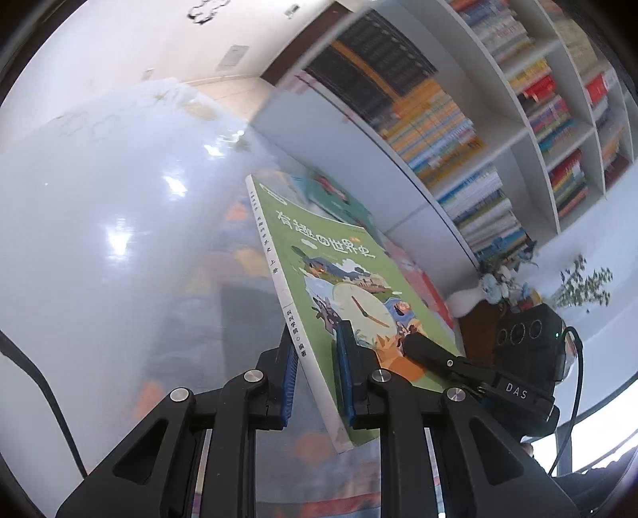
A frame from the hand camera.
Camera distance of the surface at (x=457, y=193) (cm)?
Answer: 61.0cm.
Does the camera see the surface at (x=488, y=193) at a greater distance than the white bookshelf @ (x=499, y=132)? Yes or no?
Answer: Yes.
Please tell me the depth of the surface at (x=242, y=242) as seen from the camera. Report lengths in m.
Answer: 0.302m.
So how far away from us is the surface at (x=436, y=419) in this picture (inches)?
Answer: 2.4in.
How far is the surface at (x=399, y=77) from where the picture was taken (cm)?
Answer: 39.5cm.
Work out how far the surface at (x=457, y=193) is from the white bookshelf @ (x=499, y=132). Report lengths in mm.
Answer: 240mm.
